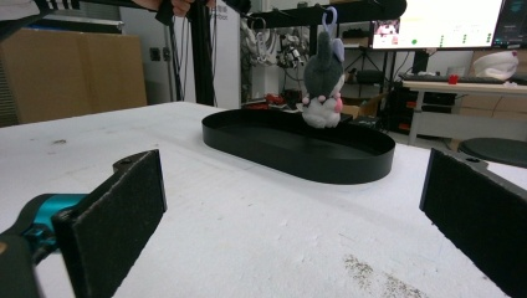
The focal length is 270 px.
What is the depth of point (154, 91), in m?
2.29
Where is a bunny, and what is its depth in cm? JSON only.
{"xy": [323, 80], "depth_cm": 35.7}
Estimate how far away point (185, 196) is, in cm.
26.3
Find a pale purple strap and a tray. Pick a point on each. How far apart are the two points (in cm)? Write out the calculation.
Pale purple strap: pixel (328, 15), depth ≈ 35.7 cm
Tray: pixel (347, 164), depth ≈ 27.9 cm
Gap in the image plane ≈ 19.3 cm
Depth gap = 35.7 − 27.9 = 7.8 cm
Total distance = √(gap in the image plane² + depth gap²) = √(19.3² + 7.8²) = 20.8 cm
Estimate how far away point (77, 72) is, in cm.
166.7
